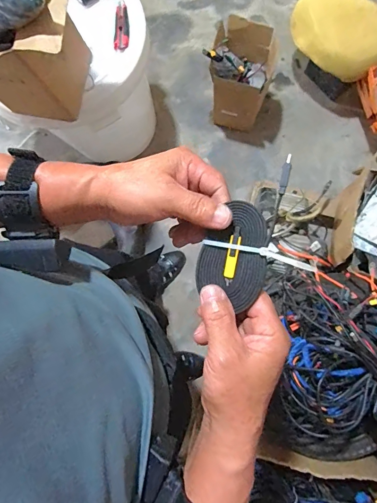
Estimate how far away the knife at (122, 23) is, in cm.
93.1
